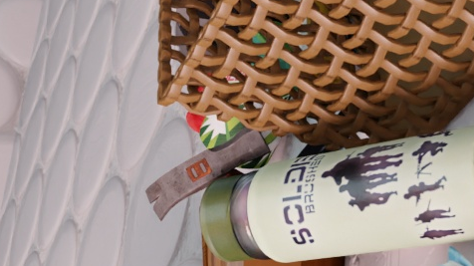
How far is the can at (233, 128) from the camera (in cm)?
96.7
